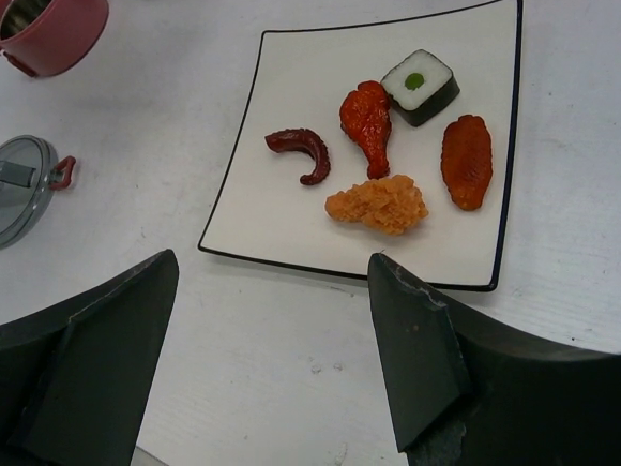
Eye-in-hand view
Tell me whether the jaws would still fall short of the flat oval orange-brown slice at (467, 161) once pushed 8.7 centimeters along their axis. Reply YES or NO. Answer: YES
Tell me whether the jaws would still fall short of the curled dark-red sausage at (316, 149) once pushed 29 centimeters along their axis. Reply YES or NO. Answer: NO
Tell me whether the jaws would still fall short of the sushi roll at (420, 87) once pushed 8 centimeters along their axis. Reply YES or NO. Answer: YES
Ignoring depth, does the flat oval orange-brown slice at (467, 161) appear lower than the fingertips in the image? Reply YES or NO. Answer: NO
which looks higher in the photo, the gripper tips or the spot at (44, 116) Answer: the spot at (44, 116)
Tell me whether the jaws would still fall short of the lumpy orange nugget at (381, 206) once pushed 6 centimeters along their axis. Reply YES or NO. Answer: YES
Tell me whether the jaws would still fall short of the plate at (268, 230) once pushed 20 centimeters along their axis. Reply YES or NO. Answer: NO
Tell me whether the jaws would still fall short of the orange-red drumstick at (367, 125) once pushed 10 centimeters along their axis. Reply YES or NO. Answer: YES
